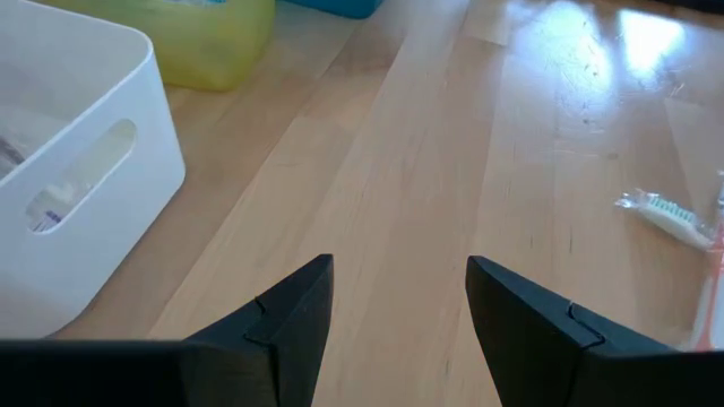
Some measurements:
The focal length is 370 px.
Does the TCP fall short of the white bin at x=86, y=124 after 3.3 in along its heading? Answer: no
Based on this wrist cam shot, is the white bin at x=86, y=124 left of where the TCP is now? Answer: yes
